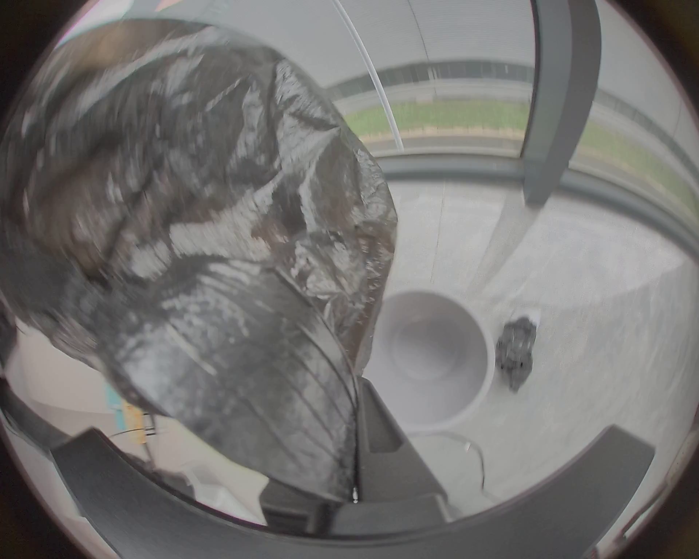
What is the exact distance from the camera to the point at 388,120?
48.5cm

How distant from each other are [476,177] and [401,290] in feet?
1.71

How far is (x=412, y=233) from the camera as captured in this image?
563 mm

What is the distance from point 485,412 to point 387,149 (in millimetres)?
877

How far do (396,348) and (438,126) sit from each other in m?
0.67

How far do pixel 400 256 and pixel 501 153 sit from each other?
49.2 cm

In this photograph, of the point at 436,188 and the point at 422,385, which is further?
the point at 436,188

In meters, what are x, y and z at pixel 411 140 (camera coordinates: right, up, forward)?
(0.211, 0.470, 0.531)

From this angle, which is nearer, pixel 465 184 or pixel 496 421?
pixel 496 421

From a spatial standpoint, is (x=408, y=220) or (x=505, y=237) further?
(x=408, y=220)

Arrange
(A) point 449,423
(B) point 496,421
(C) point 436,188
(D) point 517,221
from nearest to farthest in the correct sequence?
(A) point 449,423 → (B) point 496,421 → (D) point 517,221 → (C) point 436,188

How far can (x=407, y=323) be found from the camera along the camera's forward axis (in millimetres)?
482

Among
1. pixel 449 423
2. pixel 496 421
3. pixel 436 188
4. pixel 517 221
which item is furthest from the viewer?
pixel 436 188

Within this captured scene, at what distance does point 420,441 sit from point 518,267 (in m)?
0.54

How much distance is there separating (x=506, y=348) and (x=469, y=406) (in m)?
0.23

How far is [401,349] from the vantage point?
481 millimetres

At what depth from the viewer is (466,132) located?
0.43 m

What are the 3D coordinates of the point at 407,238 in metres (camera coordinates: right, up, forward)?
(0.180, 0.129, 0.567)

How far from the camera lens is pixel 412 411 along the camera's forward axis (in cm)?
26.5

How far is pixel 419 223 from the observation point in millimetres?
561

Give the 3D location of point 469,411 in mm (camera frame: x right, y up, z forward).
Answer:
(163, -180, 198)

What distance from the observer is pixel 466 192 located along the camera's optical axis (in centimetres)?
51.5

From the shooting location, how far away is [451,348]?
426mm
